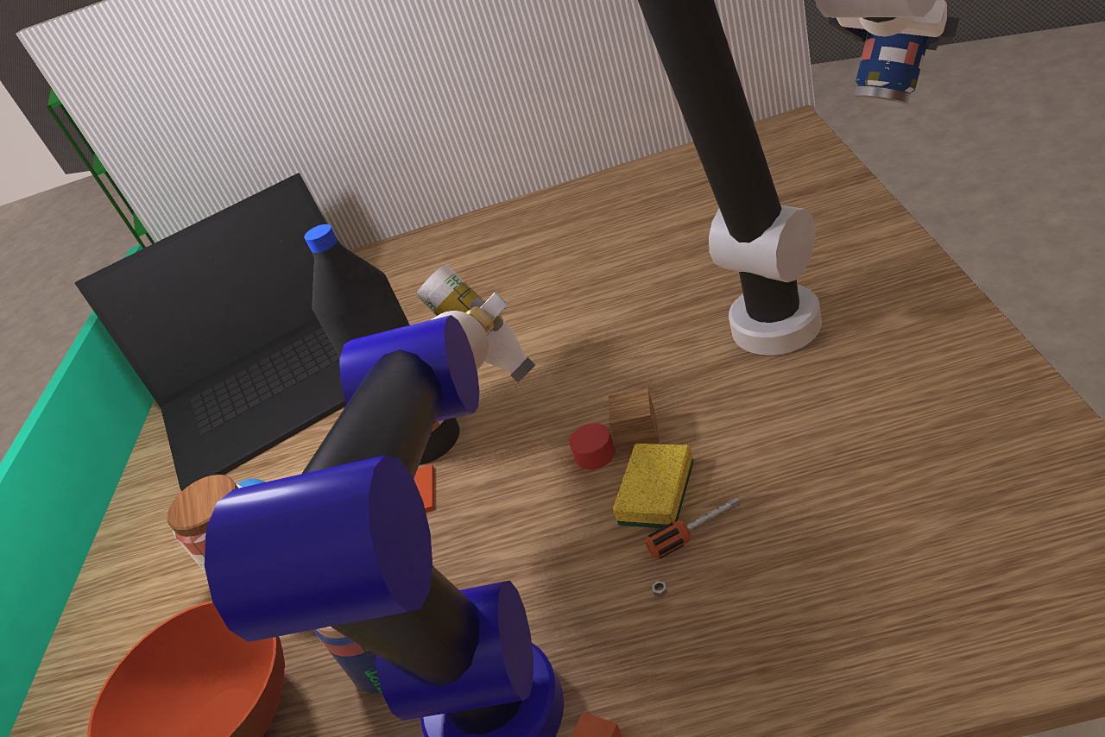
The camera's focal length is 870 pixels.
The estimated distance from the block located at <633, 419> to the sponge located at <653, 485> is 3 inches.
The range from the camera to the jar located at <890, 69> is 42 inches.
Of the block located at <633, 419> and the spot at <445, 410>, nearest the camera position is the spot at <445, 410>.
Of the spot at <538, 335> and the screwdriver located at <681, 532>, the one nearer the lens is the screwdriver located at <681, 532>.
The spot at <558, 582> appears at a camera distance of 34 inches.
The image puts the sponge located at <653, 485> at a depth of 35 inches.
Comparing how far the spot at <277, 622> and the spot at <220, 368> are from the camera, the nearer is the spot at <277, 622>.
